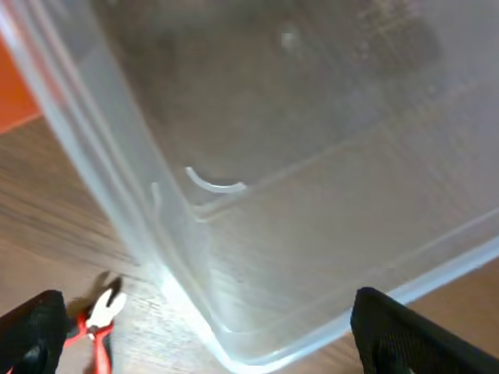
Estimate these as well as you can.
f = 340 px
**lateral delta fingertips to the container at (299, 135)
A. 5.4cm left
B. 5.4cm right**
B.

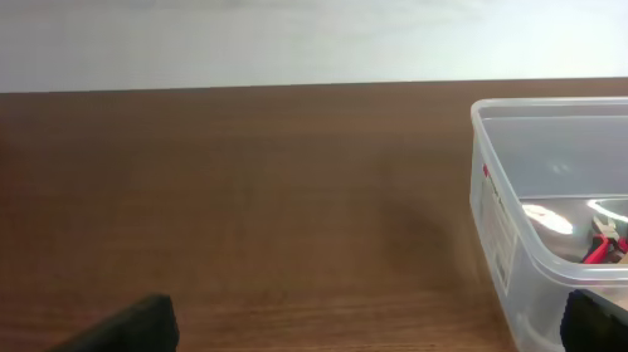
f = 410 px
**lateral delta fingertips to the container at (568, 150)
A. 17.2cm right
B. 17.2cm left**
A.

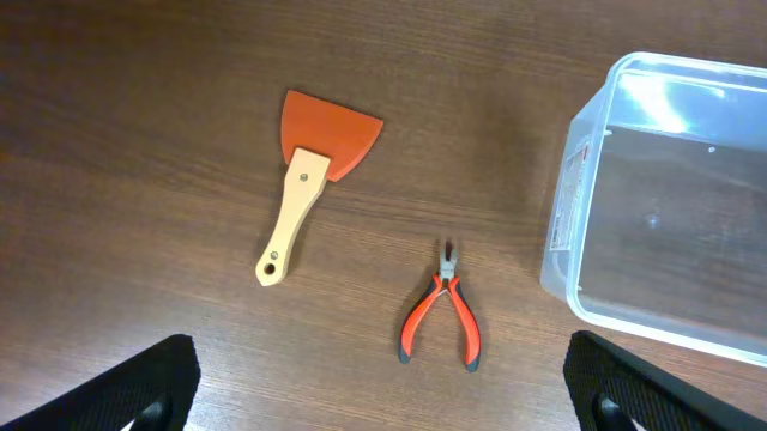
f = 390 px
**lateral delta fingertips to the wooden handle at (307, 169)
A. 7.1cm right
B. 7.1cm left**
B.

